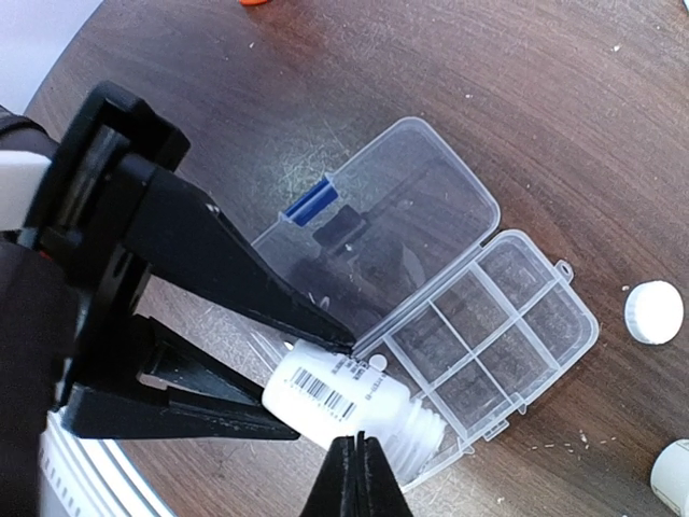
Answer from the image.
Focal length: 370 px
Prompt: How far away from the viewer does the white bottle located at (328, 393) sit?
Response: 10.2 cm.

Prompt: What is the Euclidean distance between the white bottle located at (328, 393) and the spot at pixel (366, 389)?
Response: Roughly 1.1 cm.

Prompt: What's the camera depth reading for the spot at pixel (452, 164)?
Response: 17.3 cm or so.

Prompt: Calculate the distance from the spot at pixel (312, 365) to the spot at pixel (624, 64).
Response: Looks like 24.2 cm.

